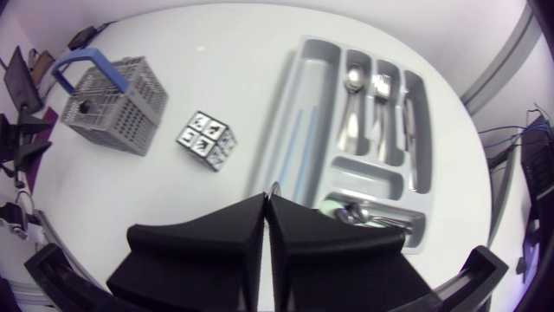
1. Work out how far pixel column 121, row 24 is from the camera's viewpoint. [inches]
Approximately 23.3 inches.
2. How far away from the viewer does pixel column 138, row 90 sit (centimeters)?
27.0 centimeters.
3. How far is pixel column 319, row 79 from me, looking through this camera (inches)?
14.7 inches, roughly.
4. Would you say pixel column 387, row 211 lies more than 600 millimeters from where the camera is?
no
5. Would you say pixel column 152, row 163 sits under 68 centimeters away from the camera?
yes
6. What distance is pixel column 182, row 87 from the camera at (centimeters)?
The camera is 38.3 centimeters from pixel column 182, row 87.
